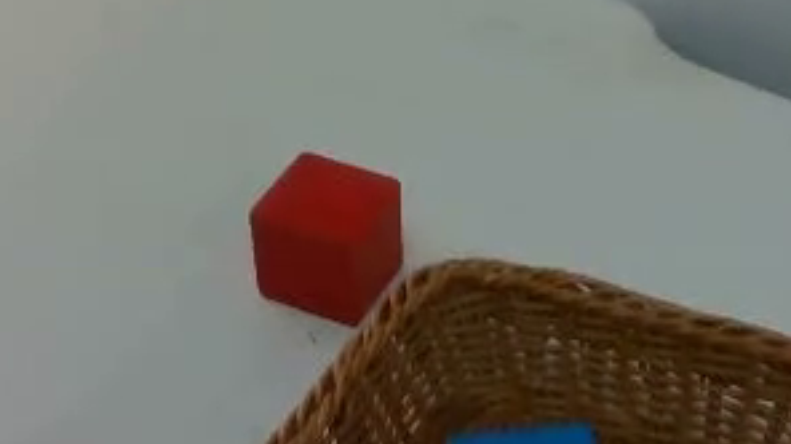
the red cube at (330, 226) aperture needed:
0.068 m
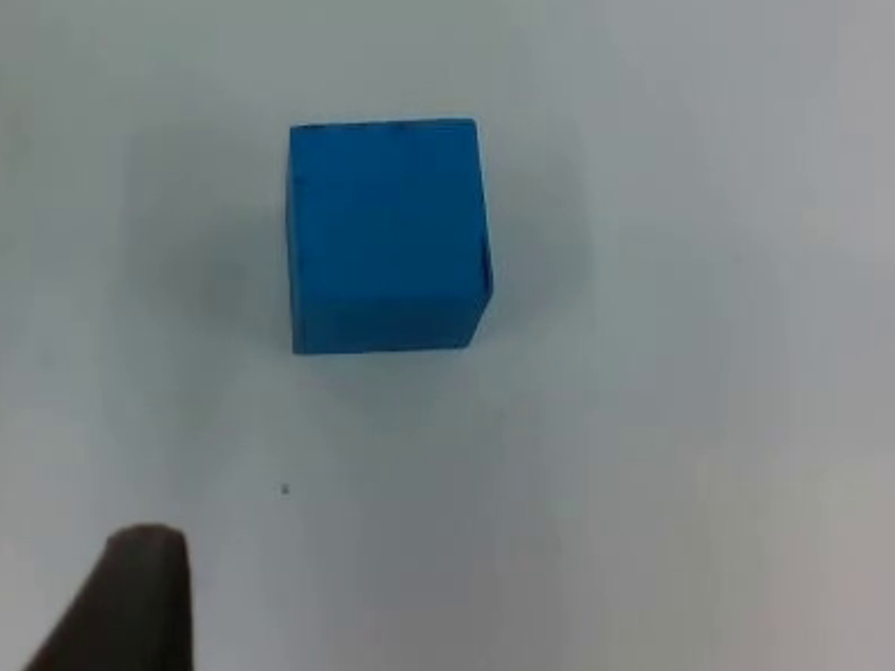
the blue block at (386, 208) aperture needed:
0.050 m
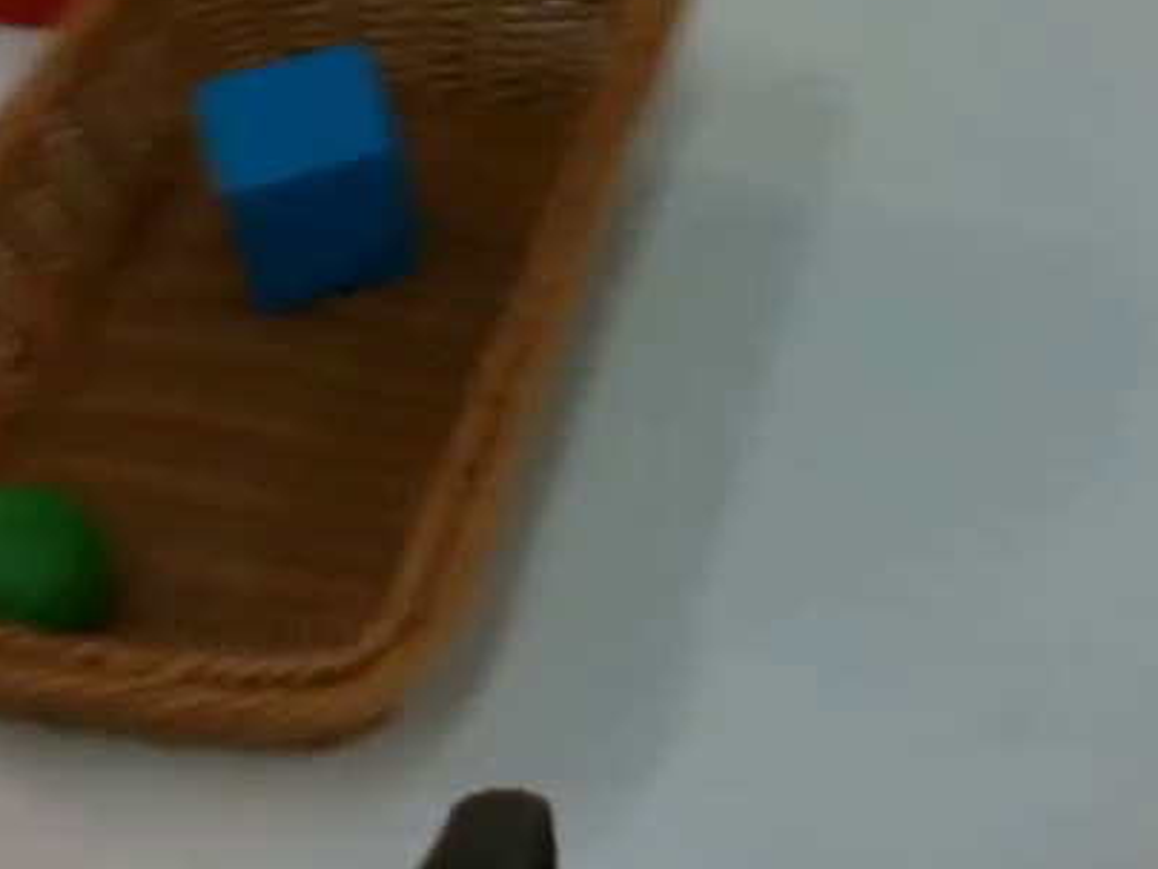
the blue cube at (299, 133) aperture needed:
0.051 m
